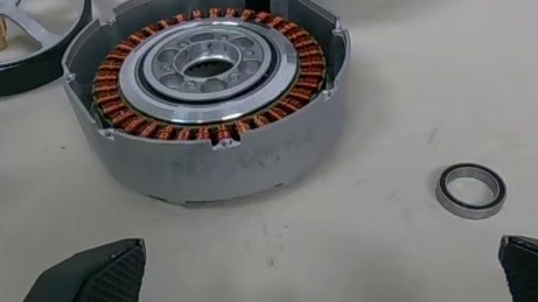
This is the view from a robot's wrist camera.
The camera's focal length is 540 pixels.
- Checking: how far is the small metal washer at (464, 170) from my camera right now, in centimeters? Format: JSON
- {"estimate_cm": 16.8}
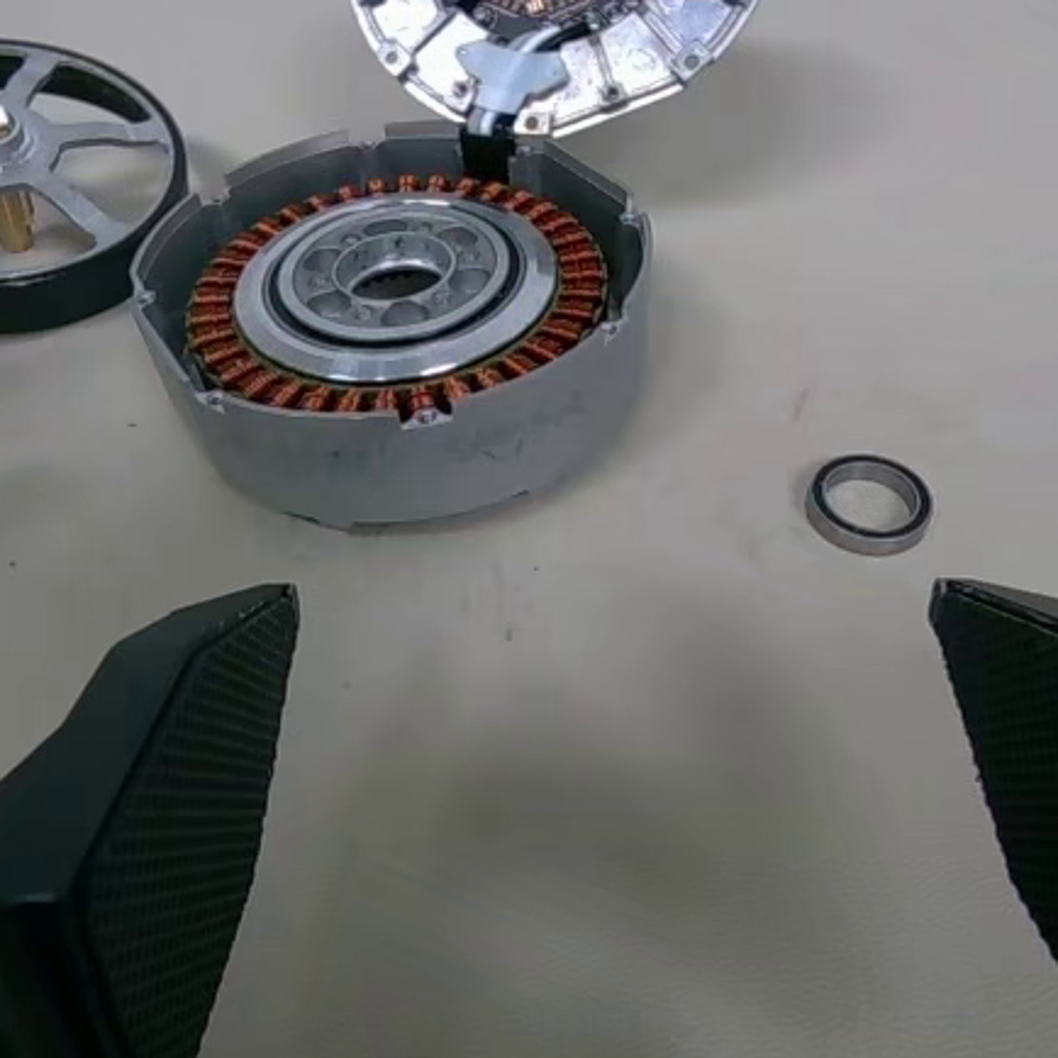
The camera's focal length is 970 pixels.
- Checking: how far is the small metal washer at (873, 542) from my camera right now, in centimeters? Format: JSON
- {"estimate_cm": 15.4}
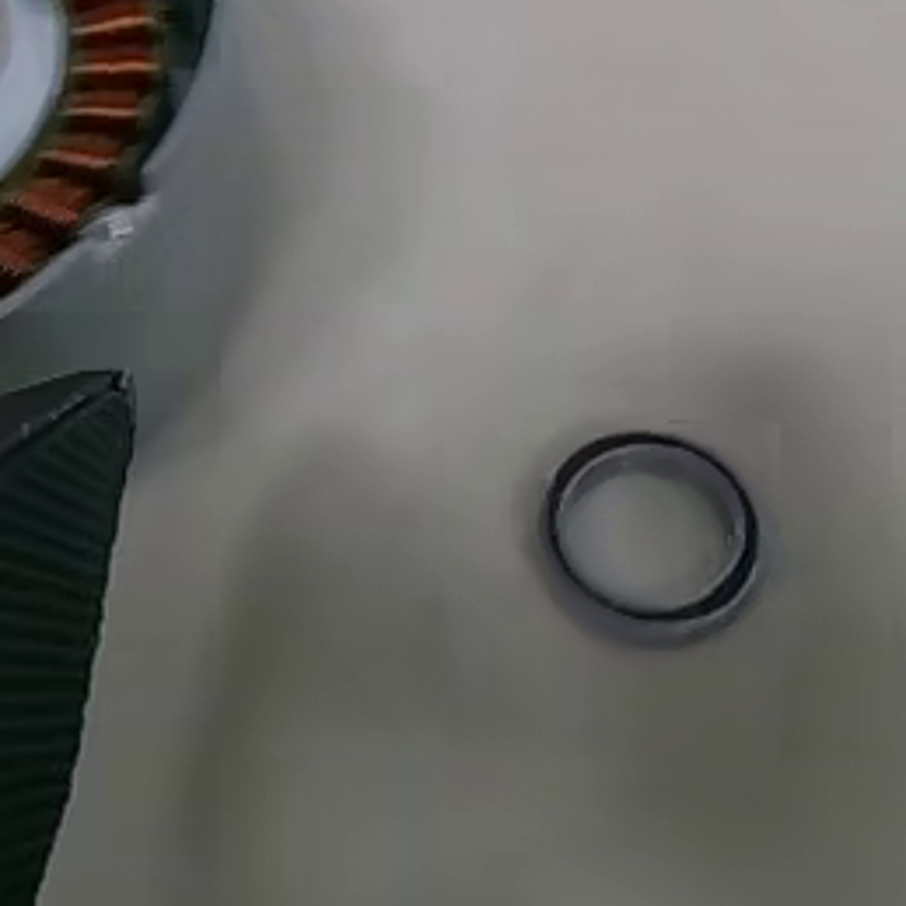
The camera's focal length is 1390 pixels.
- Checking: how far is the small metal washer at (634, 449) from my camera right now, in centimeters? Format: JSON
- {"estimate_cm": 12.7}
